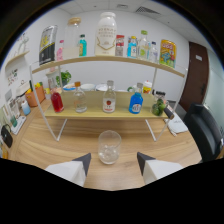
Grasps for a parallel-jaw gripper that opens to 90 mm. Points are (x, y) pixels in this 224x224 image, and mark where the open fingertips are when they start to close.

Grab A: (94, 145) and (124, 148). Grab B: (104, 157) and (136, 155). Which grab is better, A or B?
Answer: A

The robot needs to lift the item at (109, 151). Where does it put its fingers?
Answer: [[95, 143], [123, 145]]

